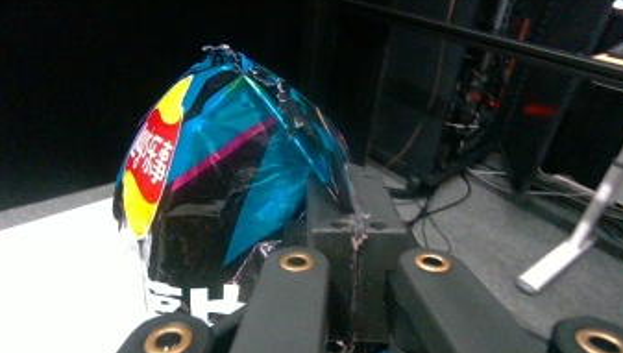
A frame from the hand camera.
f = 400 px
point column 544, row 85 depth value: 1.62 m.
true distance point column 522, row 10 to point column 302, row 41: 1.00 m.
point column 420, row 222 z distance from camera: 1.61 m.
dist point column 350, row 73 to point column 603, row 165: 1.15 m.
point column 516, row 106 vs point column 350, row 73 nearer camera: Point column 350, row 73.
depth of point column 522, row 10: 1.76 m.
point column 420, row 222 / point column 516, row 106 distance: 0.77 m.
